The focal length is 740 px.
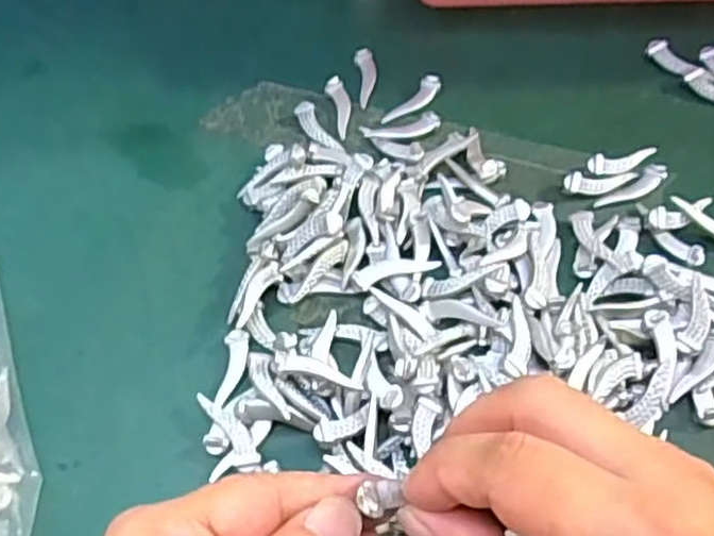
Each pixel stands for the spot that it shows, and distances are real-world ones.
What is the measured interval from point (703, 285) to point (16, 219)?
1.053 feet

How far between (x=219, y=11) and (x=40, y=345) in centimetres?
23.2

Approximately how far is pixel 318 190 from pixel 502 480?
7.54 inches

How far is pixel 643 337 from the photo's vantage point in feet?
0.987

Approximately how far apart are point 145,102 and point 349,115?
0.113m

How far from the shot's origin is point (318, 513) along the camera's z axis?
0.206 metres

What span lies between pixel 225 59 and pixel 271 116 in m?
0.053

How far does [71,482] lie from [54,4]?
0.997 ft

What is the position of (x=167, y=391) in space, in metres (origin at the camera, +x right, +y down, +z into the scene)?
(-0.080, 0.052, 0.310)

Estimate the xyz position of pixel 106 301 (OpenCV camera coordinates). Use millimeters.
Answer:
(-114, 15, 335)

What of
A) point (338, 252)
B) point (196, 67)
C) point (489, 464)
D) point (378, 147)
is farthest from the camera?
point (196, 67)

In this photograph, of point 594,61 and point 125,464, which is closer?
point 125,464

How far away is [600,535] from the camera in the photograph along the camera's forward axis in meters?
0.167

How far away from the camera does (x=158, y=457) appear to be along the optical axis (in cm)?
29.4

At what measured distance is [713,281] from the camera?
321 mm

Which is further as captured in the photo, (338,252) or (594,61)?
(594,61)

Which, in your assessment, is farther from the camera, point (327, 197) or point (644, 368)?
point (327, 197)

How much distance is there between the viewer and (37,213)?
363 mm

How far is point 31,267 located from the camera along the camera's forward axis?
34.3cm

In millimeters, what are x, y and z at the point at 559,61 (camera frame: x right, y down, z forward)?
(110, -113, 402)

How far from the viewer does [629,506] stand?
0.550ft

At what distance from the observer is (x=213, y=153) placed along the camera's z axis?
37.9 cm

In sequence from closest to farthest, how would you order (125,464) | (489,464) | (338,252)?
(489,464), (125,464), (338,252)
